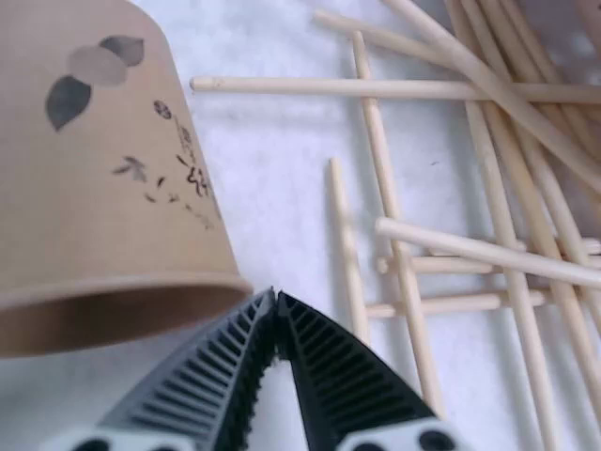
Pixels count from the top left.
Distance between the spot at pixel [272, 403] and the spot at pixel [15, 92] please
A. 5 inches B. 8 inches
A.
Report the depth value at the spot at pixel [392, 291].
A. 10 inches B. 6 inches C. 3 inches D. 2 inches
B.
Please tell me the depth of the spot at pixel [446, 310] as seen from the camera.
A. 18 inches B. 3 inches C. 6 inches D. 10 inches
C.
